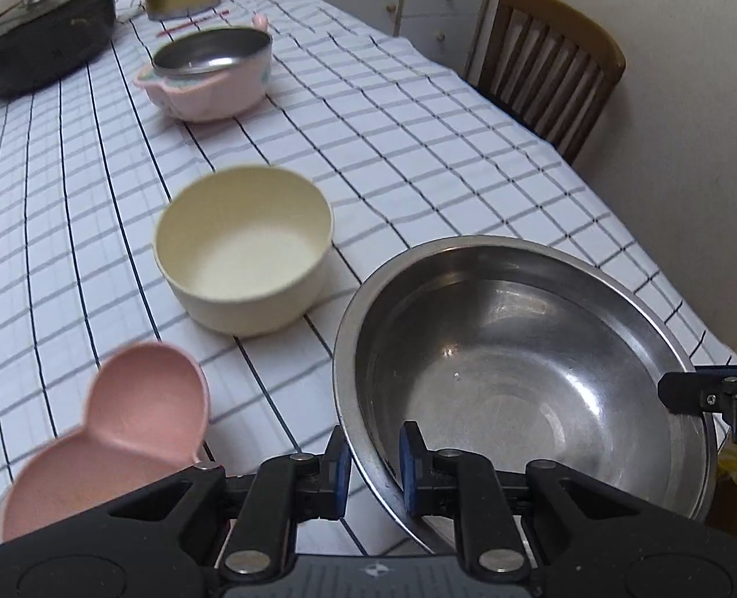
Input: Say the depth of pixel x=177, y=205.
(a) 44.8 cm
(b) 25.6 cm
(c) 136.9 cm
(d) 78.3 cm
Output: (b) 25.6 cm
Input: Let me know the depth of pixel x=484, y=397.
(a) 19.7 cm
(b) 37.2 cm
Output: (a) 19.7 cm
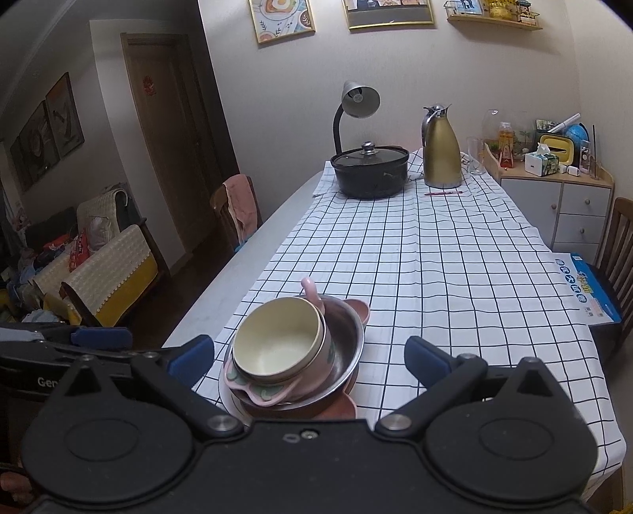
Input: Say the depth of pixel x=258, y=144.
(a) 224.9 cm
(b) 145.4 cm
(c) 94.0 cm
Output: (b) 145.4 cm
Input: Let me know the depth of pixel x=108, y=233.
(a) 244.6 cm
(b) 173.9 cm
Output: (b) 173.9 cm
